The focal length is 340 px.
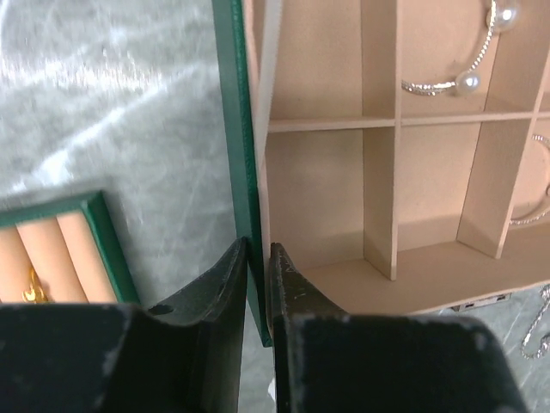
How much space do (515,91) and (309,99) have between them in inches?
4.43

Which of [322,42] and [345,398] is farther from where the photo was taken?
[322,42]

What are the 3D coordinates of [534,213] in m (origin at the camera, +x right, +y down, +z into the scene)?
(0.182, 0.004, 0.231)

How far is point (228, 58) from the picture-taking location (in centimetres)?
12.5

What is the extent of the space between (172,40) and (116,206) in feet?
0.273

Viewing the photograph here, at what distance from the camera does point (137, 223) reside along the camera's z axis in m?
0.171

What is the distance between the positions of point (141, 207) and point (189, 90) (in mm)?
63

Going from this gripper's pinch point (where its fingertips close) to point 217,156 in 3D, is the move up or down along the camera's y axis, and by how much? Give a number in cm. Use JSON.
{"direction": "up", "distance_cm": 4.4}

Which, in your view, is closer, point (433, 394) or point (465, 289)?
point (433, 394)

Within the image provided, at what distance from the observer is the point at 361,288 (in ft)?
0.581

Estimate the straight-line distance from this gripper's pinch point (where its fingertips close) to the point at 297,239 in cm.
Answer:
4.7

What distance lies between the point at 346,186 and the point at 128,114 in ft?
0.389

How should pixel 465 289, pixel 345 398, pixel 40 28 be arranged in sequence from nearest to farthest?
pixel 345 398
pixel 40 28
pixel 465 289

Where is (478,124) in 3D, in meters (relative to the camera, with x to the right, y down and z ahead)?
(0.122, -0.050, 0.199)

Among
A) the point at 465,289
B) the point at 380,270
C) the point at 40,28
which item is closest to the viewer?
the point at 40,28

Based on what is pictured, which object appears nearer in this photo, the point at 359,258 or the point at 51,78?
the point at 51,78

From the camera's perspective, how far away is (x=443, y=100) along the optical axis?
7.41 inches

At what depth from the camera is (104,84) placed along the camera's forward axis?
15.1cm

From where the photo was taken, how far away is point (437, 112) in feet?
0.623

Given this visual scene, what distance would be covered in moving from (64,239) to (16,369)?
134 millimetres

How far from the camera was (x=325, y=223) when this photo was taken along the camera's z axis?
0.193m

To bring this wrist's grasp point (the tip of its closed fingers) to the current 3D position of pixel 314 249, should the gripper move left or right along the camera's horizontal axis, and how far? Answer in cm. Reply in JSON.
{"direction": "right", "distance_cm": 2.9}

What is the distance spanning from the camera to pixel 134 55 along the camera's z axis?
0.150m

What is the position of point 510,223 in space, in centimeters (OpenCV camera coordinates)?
(16.1, 1.0, 22.5)

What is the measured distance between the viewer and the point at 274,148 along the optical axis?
0.173 metres

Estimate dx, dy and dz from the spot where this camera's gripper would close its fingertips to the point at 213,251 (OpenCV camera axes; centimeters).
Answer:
(-2.7, 0.6, 3.6)

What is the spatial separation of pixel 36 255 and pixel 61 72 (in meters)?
0.080
